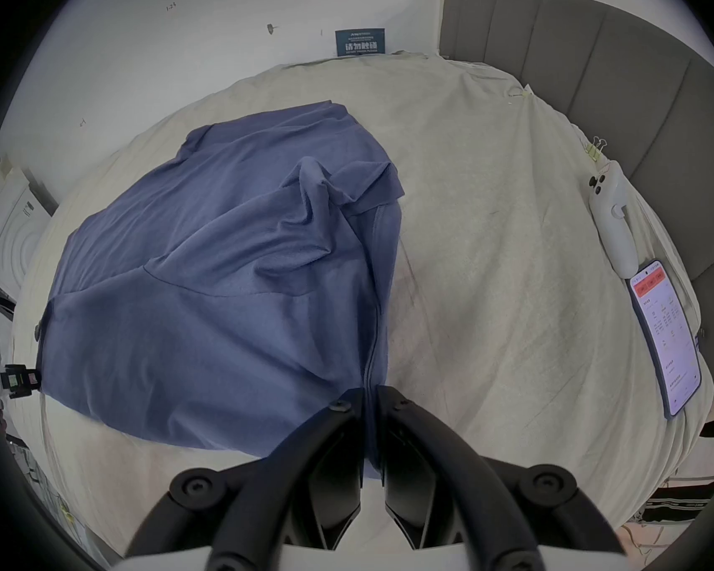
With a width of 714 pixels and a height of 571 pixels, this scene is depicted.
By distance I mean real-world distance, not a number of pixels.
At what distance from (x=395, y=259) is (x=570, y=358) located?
0.463 ft

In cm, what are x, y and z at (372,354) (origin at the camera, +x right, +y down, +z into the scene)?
(0.9, 3.9, 13.0)

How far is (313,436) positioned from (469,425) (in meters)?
0.093

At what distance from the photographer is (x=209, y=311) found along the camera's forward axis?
14.7cm

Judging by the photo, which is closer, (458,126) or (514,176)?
(514,176)

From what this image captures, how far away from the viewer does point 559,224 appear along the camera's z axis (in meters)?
0.155

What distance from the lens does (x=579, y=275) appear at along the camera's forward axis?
5.31 inches

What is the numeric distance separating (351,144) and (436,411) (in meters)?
0.229

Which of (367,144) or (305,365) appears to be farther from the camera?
(367,144)

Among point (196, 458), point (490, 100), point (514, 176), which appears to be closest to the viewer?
point (196, 458)

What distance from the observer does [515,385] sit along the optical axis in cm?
11.3

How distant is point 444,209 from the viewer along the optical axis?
0.172m

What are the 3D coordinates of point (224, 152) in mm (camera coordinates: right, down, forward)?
(-154, -151, 218)

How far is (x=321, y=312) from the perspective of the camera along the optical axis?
140mm

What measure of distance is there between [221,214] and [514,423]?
267 mm

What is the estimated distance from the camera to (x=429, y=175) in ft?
0.619

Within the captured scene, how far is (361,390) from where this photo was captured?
0.104 metres

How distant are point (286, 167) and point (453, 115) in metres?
0.217

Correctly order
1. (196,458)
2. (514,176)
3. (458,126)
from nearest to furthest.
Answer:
1. (196,458)
2. (514,176)
3. (458,126)

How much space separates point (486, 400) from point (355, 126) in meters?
0.269

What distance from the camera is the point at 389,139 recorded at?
0.712 feet

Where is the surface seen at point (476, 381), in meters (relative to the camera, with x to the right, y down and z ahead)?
(0.068, 0.056, 0.119)

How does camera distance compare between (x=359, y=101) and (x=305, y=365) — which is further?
(x=359, y=101)
